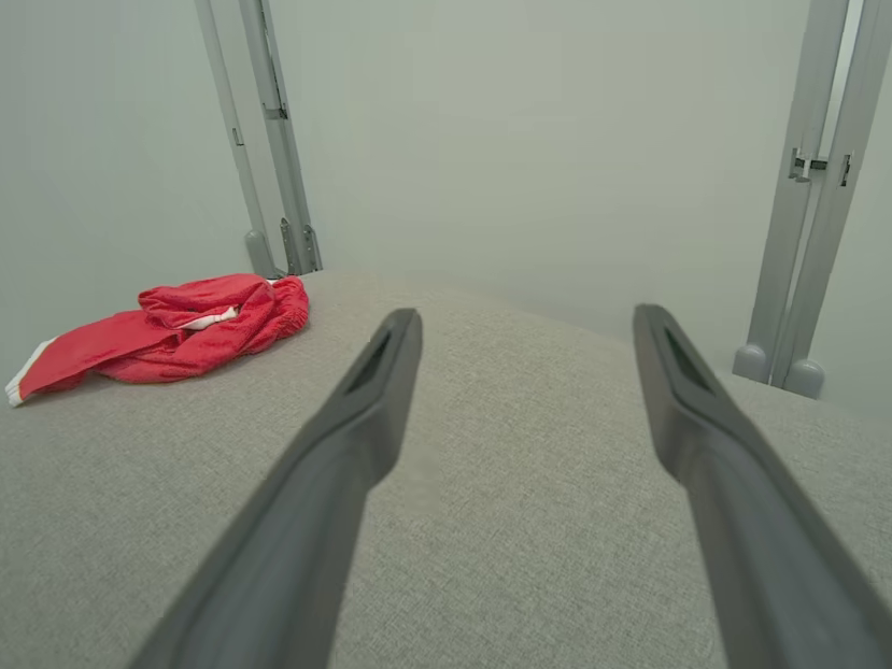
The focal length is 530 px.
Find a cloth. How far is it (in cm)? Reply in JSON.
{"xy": [209, 321], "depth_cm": 45.9}
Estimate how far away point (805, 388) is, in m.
0.676
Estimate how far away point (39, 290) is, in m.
0.869
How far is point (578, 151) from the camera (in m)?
0.753
